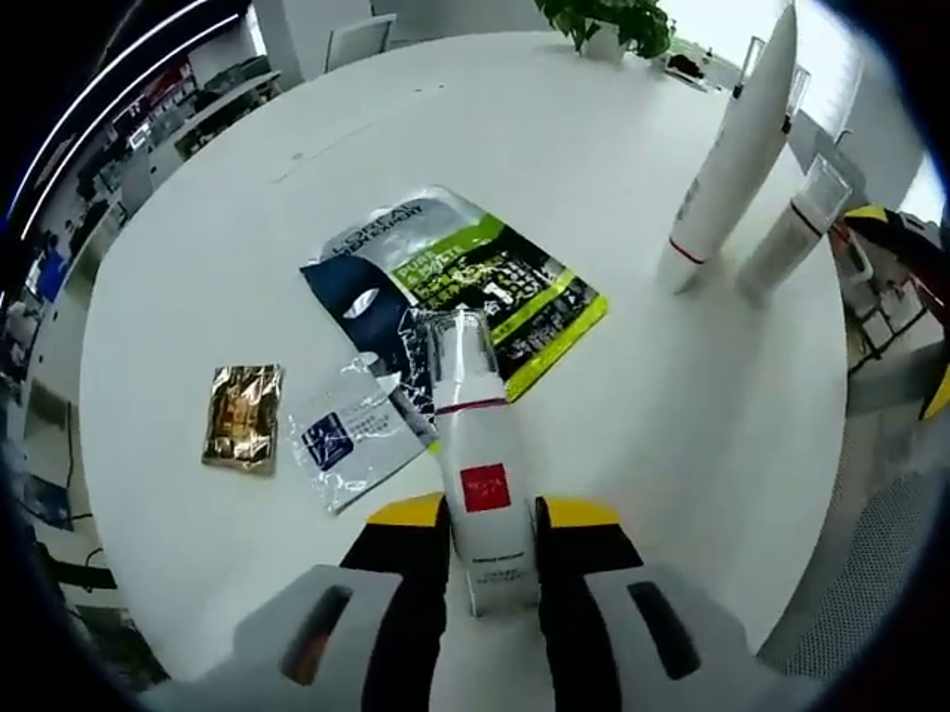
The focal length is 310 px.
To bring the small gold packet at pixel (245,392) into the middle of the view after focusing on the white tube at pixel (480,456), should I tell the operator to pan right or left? left
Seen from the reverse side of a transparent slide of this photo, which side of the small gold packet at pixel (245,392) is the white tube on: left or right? left
